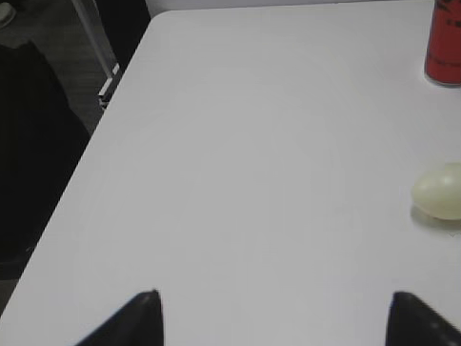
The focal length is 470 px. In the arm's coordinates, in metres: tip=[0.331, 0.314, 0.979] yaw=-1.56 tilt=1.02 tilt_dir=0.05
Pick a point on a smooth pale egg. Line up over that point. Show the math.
Smooth pale egg: pixel (450, 190)
Where the gripper would land: below the picture
Error right in the picture ≈ 0.128 m
Error up in the picture ≈ 0.178 m
Picture right, in the arm's axes = (cos(yaw), sin(yaw)) = (cos(-1.56), sin(-1.56)) = (0.011, -1.000)
Picture up, in the arm's axes = (-sin(yaw), cos(yaw)) = (1.000, 0.011)
Move = error right · picture right + error up · picture up = 0.128 · (0.011, -1.000) + 0.178 · (1.000, 0.011) = (0.179, -0.126) m
Goal = tip + move = (0.331, 0.314) + (0.179, -0.126) = (0.510, 0.188) m
Distance to move = √(0.179² + (-0.126)²) = 0.219 m
Lined up to begin with (within 0.02 m)? 0.219 ≥ 0.02, so no
